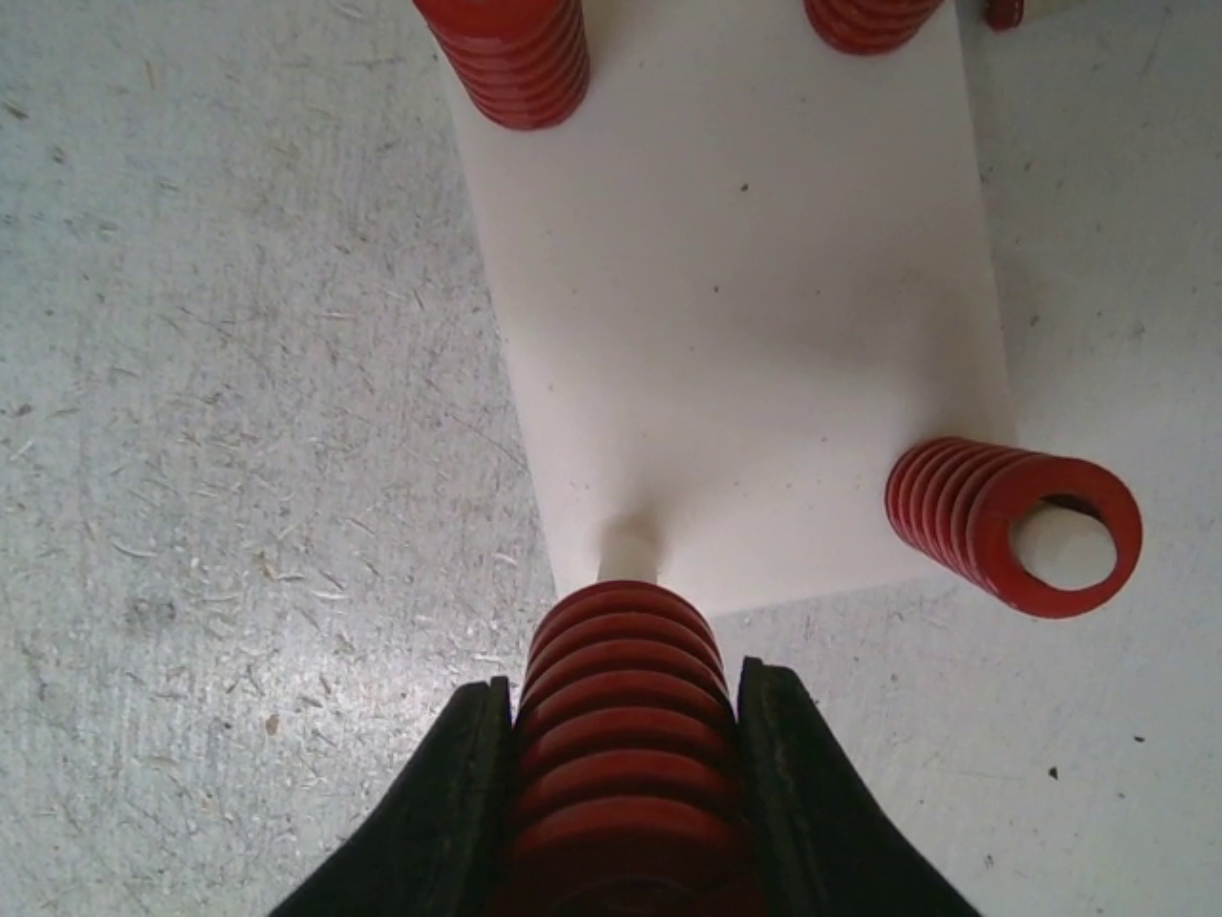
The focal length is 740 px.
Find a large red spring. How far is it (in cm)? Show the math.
Pixel: (961, 495)
Opposite edges: (886, 507), (1138, 552)
Size in the image = sqrt((1138 - 886)^2 + (552 - 507)^2) = 256 px
Real size: about 5.5 cm
Depth = focal length * real size / size in the image = 740 * 5.5 / 256 = 15.9 cm
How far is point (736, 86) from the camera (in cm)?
17.4
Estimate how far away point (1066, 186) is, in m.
0.188
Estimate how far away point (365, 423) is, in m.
0.201
